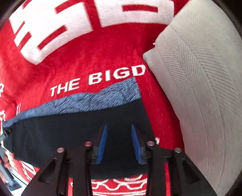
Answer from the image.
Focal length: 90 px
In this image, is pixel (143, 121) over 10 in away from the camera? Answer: no
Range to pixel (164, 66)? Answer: approx. 4.9 in
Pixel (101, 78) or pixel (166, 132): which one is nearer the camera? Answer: pixel (166, 132)
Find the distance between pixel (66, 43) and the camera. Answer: approx. 6.0 in
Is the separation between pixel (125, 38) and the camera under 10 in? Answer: yes
